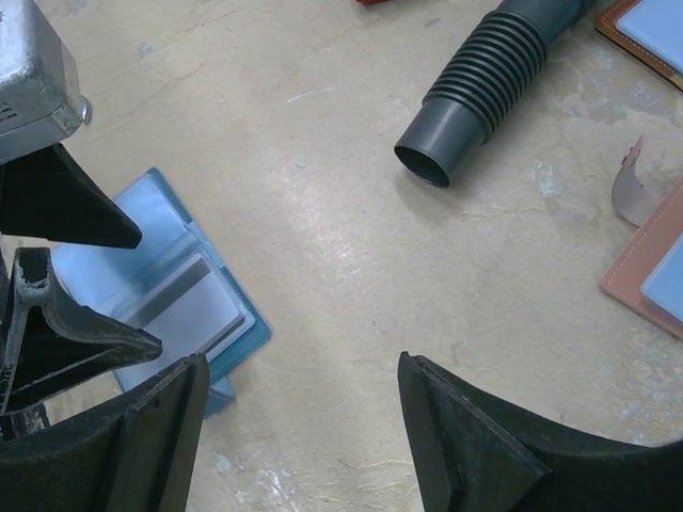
Q1. Depth estimate for pixel (242, 137), please. (in cm) A rough figure will do. Don't use digits.
A1. thirty-three centimetres

Q2. How far does pixel (196, 358) lie from the point of view of this shot? (in cm) A rough figure will do. Don't use digits.
A2. thirteen centimetres

Q3. Pixel (589, 388) and pixel (228, 116): which of them is farther from the lens?
A3. pixel (228, 116)

Q4. closer to camera: pixel (632, 389) or pixel (46, 337)?
A4. pixel (46, 337)

